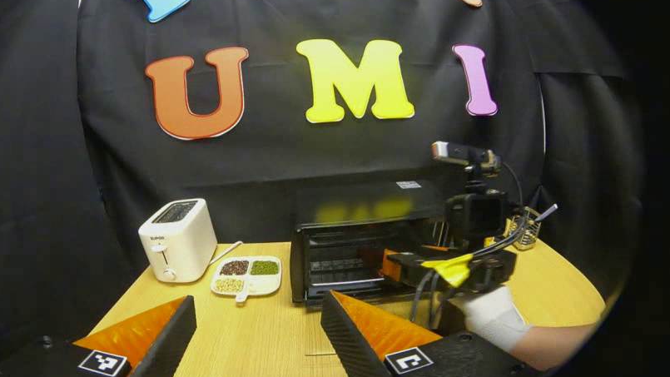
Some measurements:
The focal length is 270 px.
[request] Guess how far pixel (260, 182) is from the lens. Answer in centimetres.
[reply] 71.8 cm
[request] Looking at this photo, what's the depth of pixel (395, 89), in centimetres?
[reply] 75.1 cm
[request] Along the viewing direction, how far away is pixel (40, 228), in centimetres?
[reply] 34.6 cm
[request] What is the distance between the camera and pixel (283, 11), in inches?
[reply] 24.3 in
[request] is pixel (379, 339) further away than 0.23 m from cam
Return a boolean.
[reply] false
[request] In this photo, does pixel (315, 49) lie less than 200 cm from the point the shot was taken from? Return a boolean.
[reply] true
